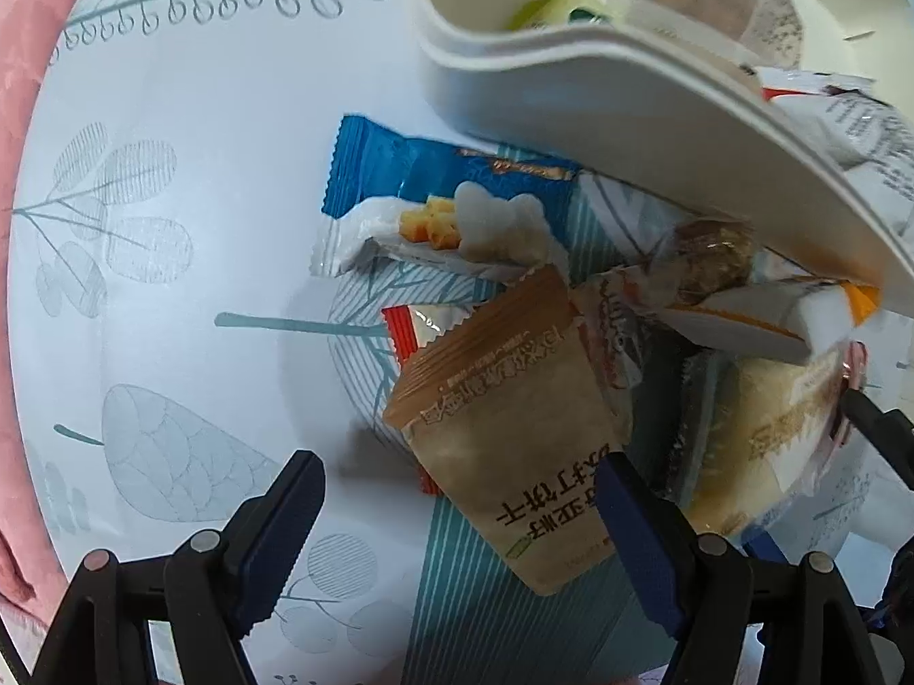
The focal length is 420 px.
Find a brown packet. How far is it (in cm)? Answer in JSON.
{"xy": [510, 444], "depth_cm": 11.0}
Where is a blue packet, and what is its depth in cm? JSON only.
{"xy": [444, 188], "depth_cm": 11.1}
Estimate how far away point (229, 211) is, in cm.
11.0
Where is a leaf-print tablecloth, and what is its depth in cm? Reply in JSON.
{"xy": [185, 228], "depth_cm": 10.8}
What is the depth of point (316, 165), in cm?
11.2
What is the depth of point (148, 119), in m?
0.097
